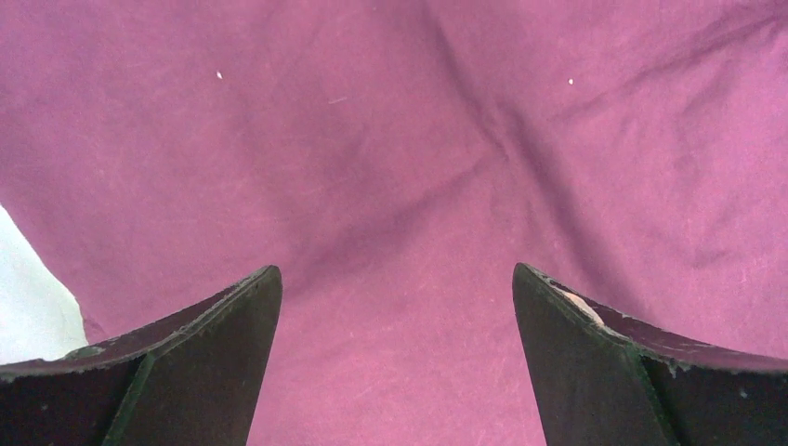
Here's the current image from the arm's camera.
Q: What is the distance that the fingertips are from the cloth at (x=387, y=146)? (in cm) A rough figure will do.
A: About 10 centimetres from the cloth at (x=387, y=146).
